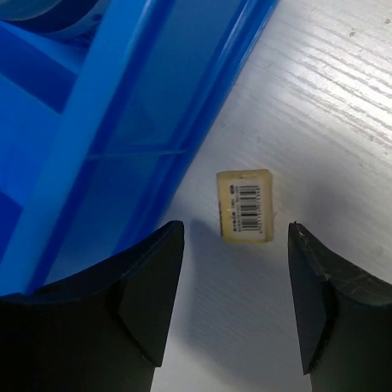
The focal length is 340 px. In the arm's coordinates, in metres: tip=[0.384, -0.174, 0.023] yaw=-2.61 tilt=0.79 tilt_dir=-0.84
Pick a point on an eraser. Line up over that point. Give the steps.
Eraser: pixel (245, 206)
Going straight down, the gripper lands at: (233, 228)
Offset right in the picture ≈ 0.005 m
Offset up in the picture ≈ 0.010 m
Picture right, in the arm's axes = (cos(yaw), sin(yaw)) = (cos(-2.61), sin(-2.61)) = (-0.862, -0.507)
Picture up, in the arm's axes = (-sin(yaw), cos(yaw)) = (0.507, -0.862)
Move = offset right × picture right + offset up × picture up = 0.005 × (-0.862, -0.507) + 0.010 × (0.507, -0.862) = (0.001, -0.011) m
Goal = tip + move = (0.384, -0.174) + (0.001, -0.011) = (0.385, -0.185) m
Length of the move = √(0.001² + (-0.011)²) = 0.011 m
Lined up already (within 0.02 m)? 0.011 < 0.02, so yes
